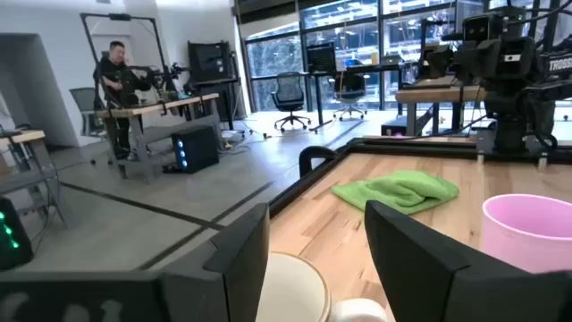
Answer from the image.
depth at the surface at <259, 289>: 0.09 m
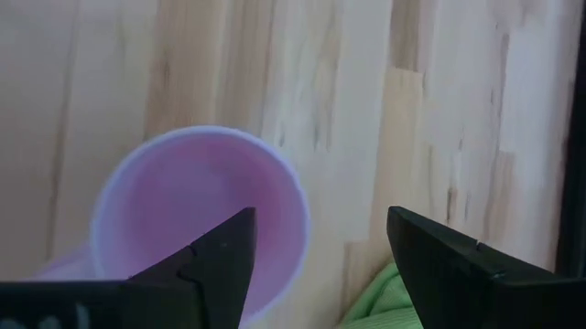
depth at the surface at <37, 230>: 0.18 m
